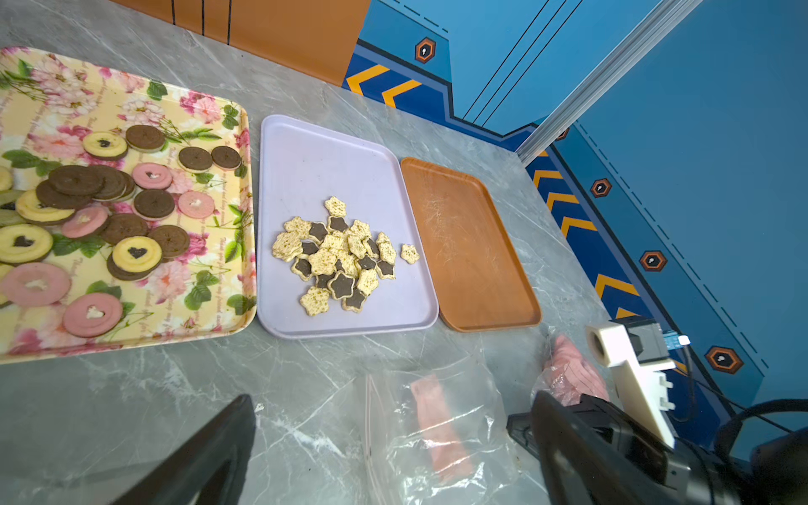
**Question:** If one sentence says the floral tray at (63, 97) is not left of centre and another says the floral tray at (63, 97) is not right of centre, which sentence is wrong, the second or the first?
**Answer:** the first

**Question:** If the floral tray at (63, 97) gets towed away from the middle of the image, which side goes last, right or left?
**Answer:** right

